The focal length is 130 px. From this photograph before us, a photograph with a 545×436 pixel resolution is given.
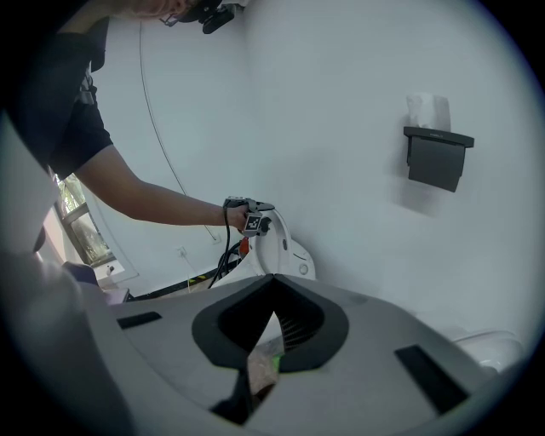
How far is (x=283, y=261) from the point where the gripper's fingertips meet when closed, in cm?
42.9

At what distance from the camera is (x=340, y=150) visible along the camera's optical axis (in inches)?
19.56

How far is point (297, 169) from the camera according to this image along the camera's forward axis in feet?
2.522

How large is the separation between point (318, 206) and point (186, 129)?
1077 mm

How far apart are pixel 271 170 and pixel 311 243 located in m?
0.642

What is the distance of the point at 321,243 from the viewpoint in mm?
760

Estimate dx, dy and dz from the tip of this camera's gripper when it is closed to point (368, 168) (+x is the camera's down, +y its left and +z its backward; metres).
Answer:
(-0.229, -0.363, -0.315)

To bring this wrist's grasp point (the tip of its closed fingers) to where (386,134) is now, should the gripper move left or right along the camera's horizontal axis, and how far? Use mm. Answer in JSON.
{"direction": "right", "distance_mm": 381}

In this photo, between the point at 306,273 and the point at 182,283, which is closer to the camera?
the point at 306,273

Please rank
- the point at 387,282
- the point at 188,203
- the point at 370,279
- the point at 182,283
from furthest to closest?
the point at 182,283
the point at 370,279
the point at 387,282
the point at 188,203

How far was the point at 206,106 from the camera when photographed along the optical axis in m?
0.755

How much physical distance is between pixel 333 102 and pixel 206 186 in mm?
996

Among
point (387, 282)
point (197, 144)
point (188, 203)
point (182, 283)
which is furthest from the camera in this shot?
point (182, 283)

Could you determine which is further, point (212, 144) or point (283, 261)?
point (212, 144)

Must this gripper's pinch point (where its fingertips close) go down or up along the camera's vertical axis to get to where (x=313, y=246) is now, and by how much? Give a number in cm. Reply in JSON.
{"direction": "down", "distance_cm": 16.3}

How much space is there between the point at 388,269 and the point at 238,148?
1.252m

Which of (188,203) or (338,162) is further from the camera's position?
(338,162)

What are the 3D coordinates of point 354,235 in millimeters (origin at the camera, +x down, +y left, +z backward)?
(103, -377, -559)

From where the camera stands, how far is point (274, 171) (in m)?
0.989

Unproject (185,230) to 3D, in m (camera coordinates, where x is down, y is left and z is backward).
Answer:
(0.141, 0.775, -0.969)

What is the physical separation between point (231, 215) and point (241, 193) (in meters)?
0.790

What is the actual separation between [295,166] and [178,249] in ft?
3.887

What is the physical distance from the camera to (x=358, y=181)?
478 mm

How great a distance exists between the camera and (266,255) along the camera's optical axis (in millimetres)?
655

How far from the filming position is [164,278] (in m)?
0.959

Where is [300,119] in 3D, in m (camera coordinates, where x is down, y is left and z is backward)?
(-0.520, -0.134, -0.615)

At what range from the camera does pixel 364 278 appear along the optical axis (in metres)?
0.548
